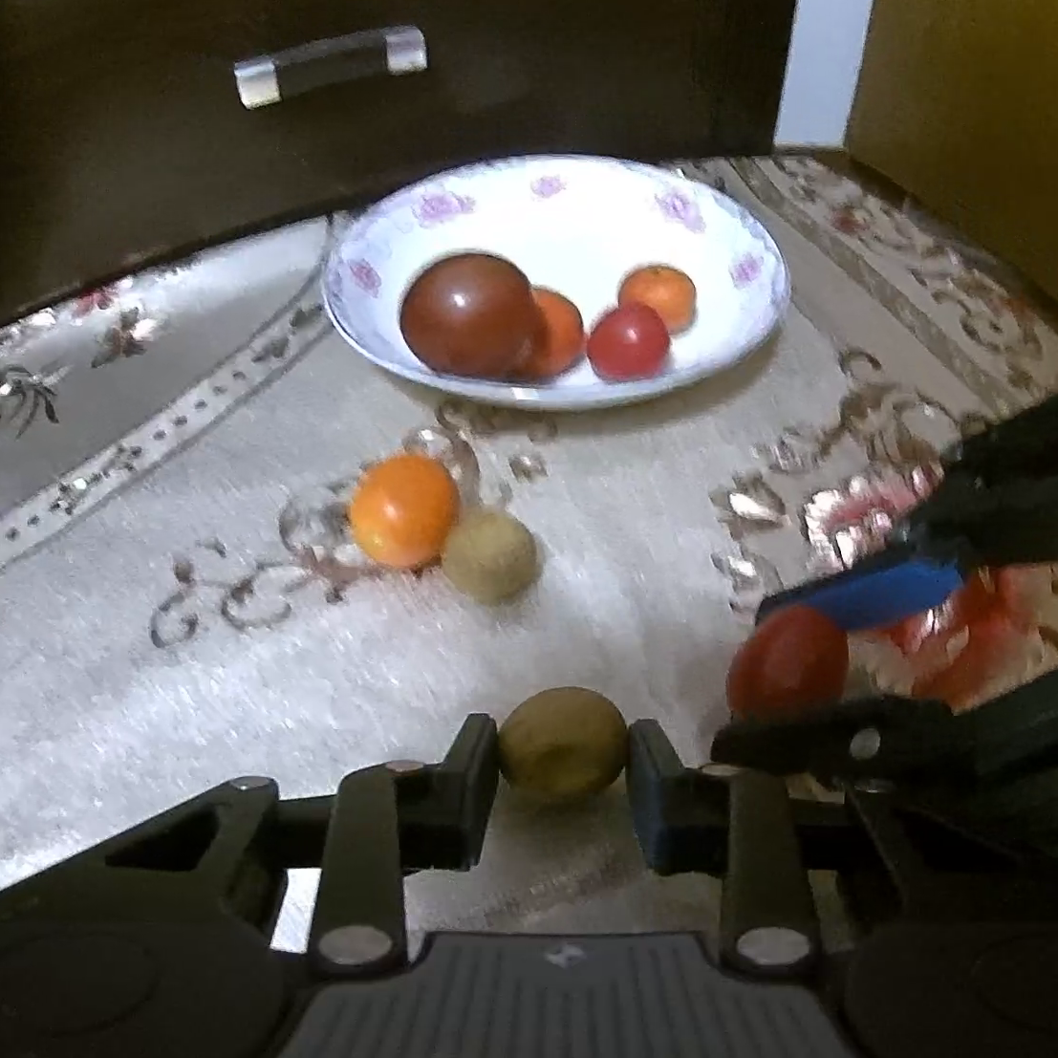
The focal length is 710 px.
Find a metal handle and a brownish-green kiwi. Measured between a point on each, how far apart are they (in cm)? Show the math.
Metal handle: pixel (329, 64), depth: about 25.3 cm
Brownish-green kiwi: pixel (563, 742), depth: about 13.8 cm
Offset across the image: about 28.4 cm
Depth offset = 25.3 - 13.8 = 11.5 cm
Distance = sqrt(offset across the image^2 + depth offset^2) = sqrt(28.4^2 + 11.5^2) = 30.6 cm
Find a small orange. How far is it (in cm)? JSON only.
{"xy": [655, 293], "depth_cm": 24.7}
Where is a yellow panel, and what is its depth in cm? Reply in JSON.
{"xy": [1017, 79], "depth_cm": 52.4}
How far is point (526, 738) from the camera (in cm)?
14.0
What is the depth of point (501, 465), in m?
0.235
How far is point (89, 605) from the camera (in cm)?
19.6
